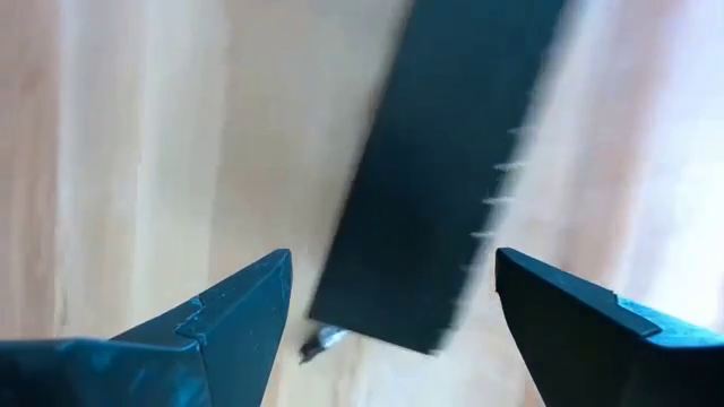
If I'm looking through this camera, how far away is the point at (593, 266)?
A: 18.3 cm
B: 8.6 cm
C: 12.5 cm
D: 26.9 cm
A
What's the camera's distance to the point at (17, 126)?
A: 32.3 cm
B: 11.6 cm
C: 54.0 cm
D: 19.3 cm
D
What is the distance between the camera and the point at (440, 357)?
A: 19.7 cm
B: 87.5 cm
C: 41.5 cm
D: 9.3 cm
A
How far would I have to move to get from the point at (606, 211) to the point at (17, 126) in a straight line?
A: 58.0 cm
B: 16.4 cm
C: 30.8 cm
C
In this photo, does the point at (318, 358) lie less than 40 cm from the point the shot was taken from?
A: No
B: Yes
B
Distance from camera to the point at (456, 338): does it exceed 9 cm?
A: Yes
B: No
A
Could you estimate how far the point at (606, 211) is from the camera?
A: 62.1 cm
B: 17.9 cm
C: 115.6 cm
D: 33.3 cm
B
